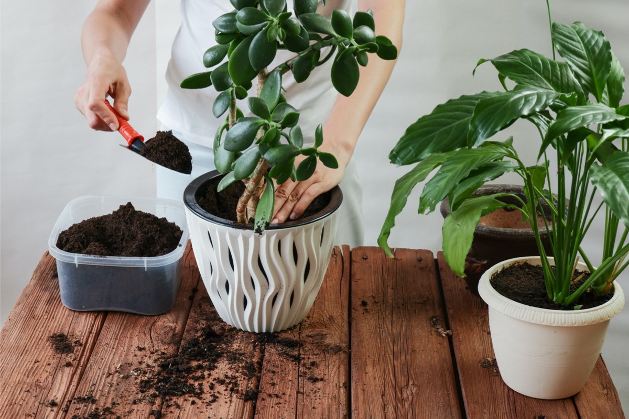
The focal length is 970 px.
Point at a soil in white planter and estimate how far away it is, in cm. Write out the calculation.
Pixel: (535, 289)
Endpoints: (490, 279), (607, 300)
Apparent span = sqrt((607 - 490)^2 + (300 - 279)^2) = 119 px
Physical span: about 15.0 cm
Depth = focal length * physical span / apparent span = 970 * 15.0 / 119 = 122.3 cm
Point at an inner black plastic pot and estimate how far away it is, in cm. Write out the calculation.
Pixel: (206, 215)
Endpoints: (183, 199), (337, 209)
Apparent span = sqrt((337 - 183)^2 + (209 - 199)^2) = 154 px
Physical span: about 20.1 cm
Depth = focal length * physical span / apparent span = 970 * 20.1 / 154 = 126.6 cm
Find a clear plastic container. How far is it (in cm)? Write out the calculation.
Pixel: (118, 271)
Endpoints: (50, 253), (181, 267)
Apparent span = sqrt((181 - 50)^2 + (267 - 253)^2) = 132 px
Physical span: about 17.8 cm
Depth = focal length * physical span / apparent span = 970 * 17.8 / 132 = 130.8 cm
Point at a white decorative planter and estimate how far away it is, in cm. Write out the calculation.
Pixel: (261, 263)
Endpoints: (193, 248), (323, 277)
Apparent span = sqrt((323 - 193)^2 + (277 - 248)^2) = 133 px
Physical span: about 17.0 cm
Depth = focal length * physical span / apparent span = 970 * 17.0 / 133 = 124.0 cm
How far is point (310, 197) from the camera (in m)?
1.255
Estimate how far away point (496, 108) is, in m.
1.067
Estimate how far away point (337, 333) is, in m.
1.303
